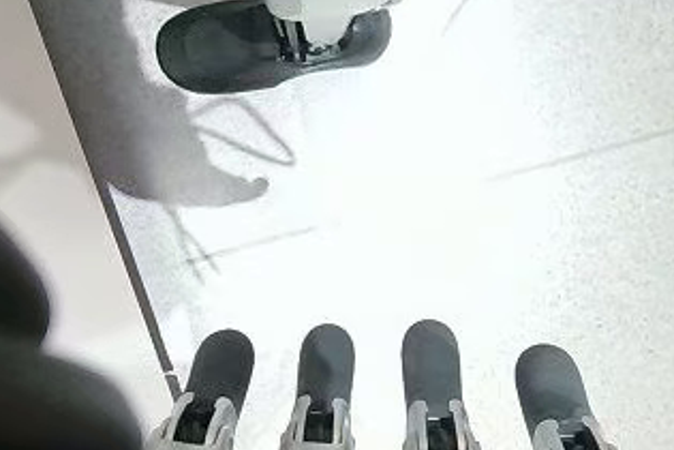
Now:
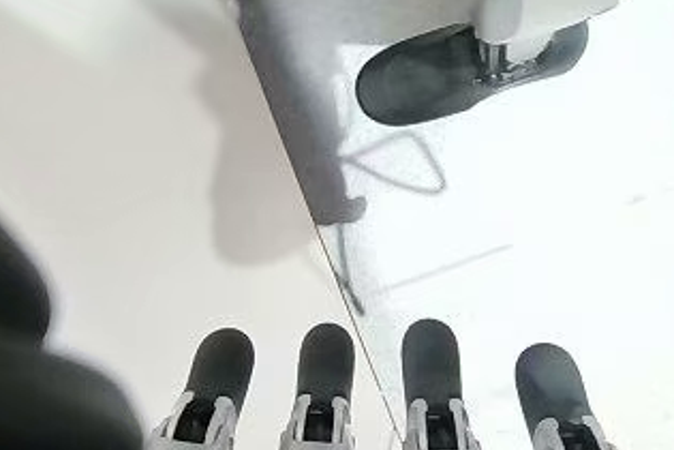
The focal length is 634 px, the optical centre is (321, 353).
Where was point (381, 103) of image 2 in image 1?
[185, 67]
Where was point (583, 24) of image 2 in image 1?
[382, 14]
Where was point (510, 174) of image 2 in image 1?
[312, 159]
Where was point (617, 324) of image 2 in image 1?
[404, 314]
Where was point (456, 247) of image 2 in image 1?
[257, 227]
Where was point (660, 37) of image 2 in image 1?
[453, 43]
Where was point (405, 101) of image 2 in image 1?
[210, 68]
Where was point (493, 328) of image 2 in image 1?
[290, 312]
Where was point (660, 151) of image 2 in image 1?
[448, 152]
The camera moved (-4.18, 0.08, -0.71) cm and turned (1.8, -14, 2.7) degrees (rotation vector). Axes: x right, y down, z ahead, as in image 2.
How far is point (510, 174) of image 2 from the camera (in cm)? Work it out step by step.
Match in image 1: (312, 159)
Lens distortion: small
Corrected for the turn = (312, 159) rotated by (-1.8, 14, -2.7) degrees = (460, 173)
Disparity in x = 460 - 510 = -50 px
Pixels from centre = 460 - 321 = 139 px
Depth = (focal length * move right - pixels from centre * move ahead) / disparity = (634 * (-4.18) - 139 * (-0.71)) / (-50) = (-2650.12 - (-98.69)) / (-50) = -2551.43 / (-50) = 51.0 cm
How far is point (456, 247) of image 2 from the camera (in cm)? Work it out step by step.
Match in image 1: (257, 227)
Lens distortion: small
Corrected for the turn = (257, 227) rotated by (-1.8, 14, -2.7) degrees = (407, 247)
Disparity in x = 407 - 456 = -49 px
Pixels from centre = 407 - 321 = 86 px
Depth = (focal length * move right - pixels from centre * move ahead) / disparity = (634 * (-4.18) - 86 * (-0.71)) / (-49) = (-2650.12 - (-61.06)) / (-49) = -2589.06 / (-49) = 52.8 cm
